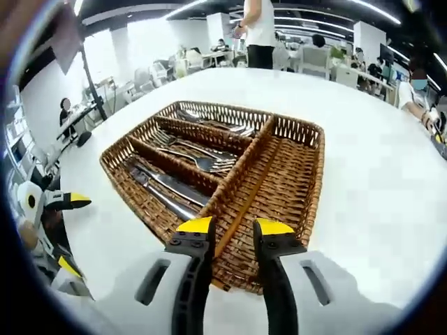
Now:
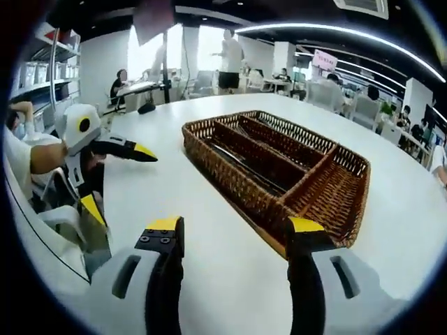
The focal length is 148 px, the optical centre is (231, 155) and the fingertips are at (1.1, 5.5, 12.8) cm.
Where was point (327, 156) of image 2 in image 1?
[256, 140]
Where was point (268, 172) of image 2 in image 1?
[187, 182]
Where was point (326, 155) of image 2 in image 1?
[255, 138]
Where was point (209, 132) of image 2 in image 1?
[130, 150]
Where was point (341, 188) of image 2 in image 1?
[288, 173]
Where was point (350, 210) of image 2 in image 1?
[305, 201]
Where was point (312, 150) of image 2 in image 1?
[239, 135]
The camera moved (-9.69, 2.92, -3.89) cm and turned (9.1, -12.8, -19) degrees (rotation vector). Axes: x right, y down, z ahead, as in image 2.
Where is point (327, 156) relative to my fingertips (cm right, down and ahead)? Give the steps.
Match in image 1: (256, 140)
Lens distortion: too large to triangulate
Estimated depth ≈ 22.6 cm
Right of the camera ≈ 17.2 cm
Down from the camera ≈ 0.2 cm
From the fingertips = (right, down, depth) - fingertips = (17.2, 0.2, 22.6) - (1.1, 5.5, 12.8) = (16.1, -5.3, 9.8) cm
Would the fingertips close on that exact spot? no
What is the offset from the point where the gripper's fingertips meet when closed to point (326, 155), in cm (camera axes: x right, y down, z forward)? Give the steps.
Match in image 1: (255, 138)
Lens distortion: too large to triangulate
Estimated depth ≈ 22.7 cm
Right of the camera ≈ 17.1 cm
Down from the camera ≈ -0.1 cm
From the fingertips = (right, down, depth) - fingertips = (17.1, -0.1, 22.7) - (1.1, 5.5, 12.8) = (16.0, -5.6, 9.9) cm
Would the fingertips close on that exact spot? no
